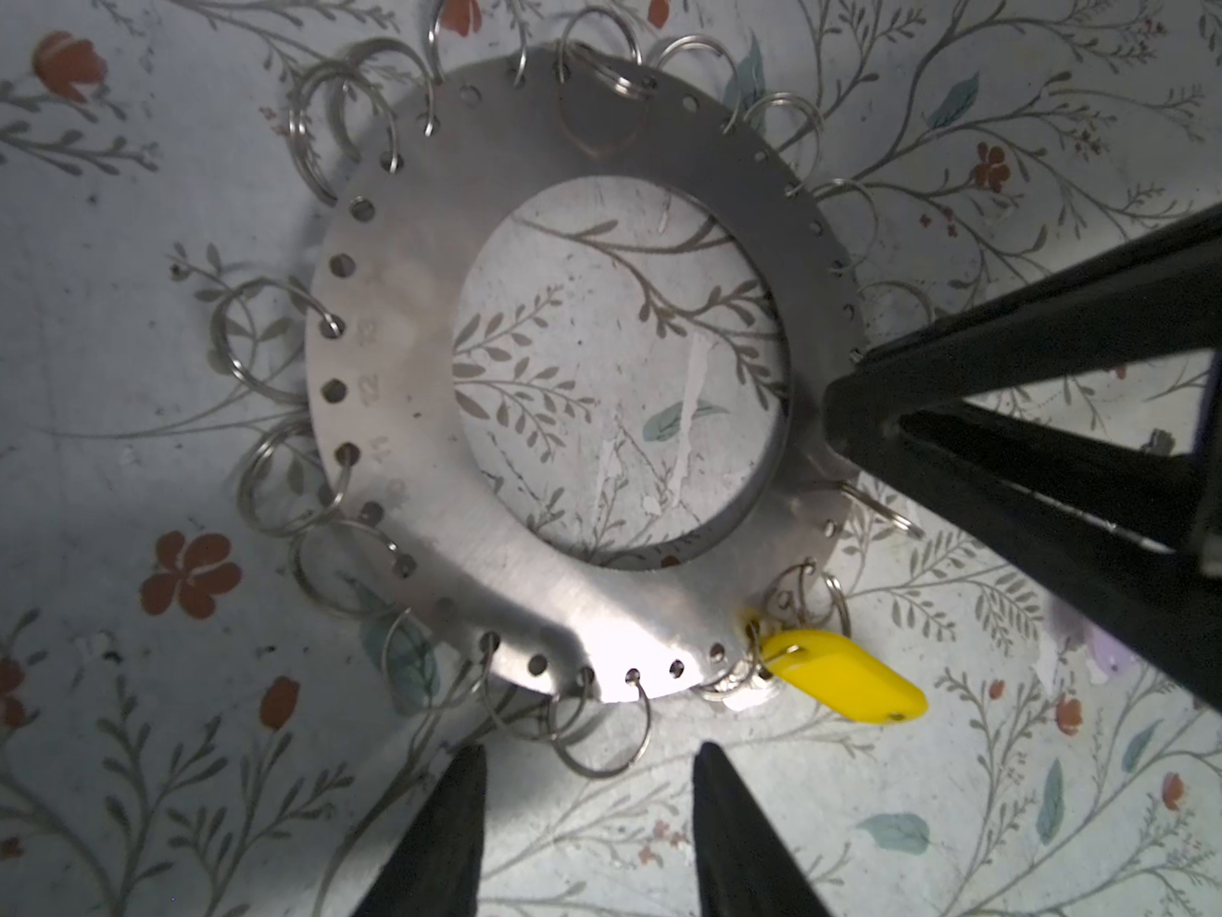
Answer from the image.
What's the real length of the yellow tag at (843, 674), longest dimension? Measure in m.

0.042 m

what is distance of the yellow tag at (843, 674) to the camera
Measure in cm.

12.7 cm

